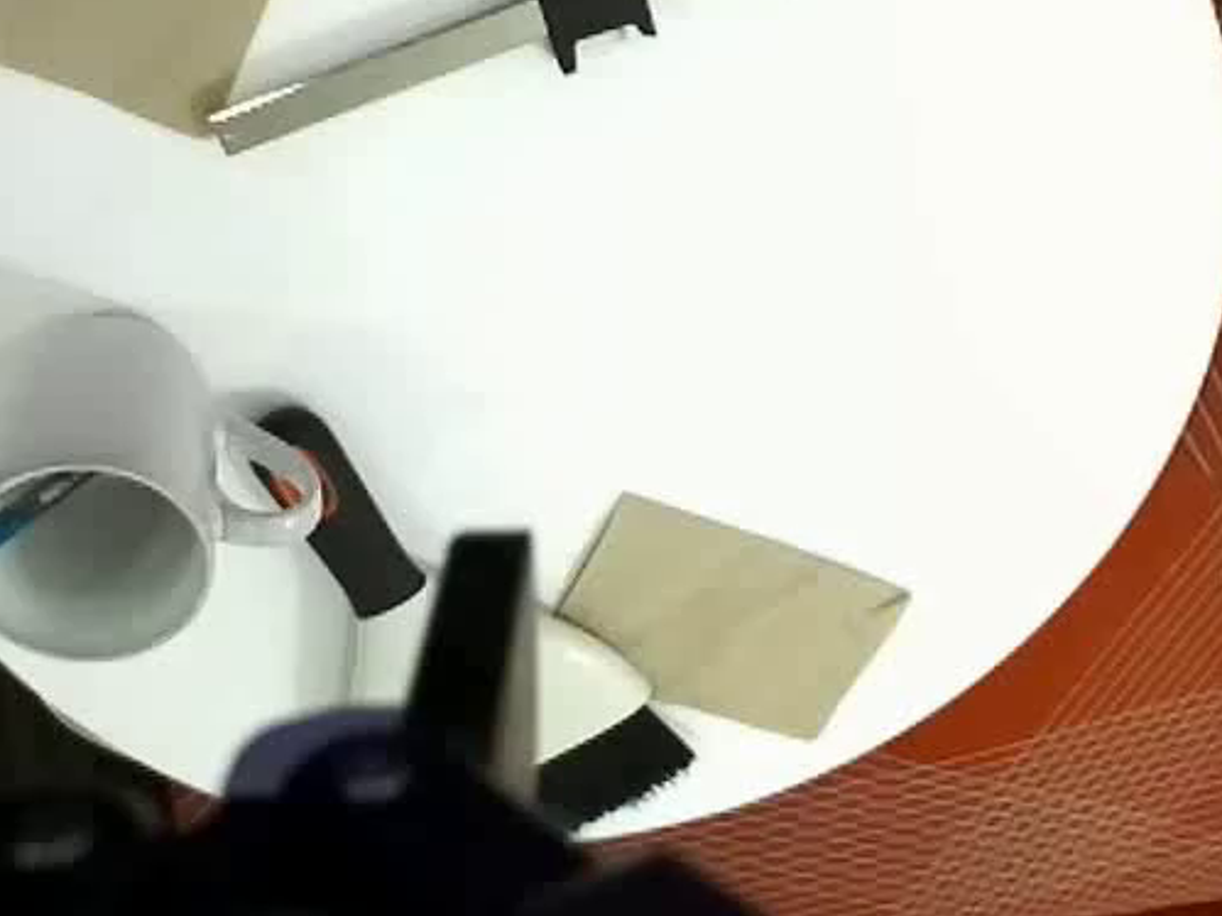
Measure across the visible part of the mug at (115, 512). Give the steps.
Physical span ≈ 10.3 cm
Edges: (0, 406), (205, 595)
Apparent span = sqrt((205 - 0)^2 + (595 - 406)^2) = 279 px
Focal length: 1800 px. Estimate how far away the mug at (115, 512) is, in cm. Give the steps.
Distance = focal length * physical span / apparent span = 1800 * 10.3 / 279 = 66.5 cm
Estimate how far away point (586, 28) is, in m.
0.686
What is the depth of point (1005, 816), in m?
1.351
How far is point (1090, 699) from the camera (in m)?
1.303
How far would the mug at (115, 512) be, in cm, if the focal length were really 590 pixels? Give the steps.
Distance = focal length * physical span / apparent span = 590 * 10.3 / 279 = 21.8 cm
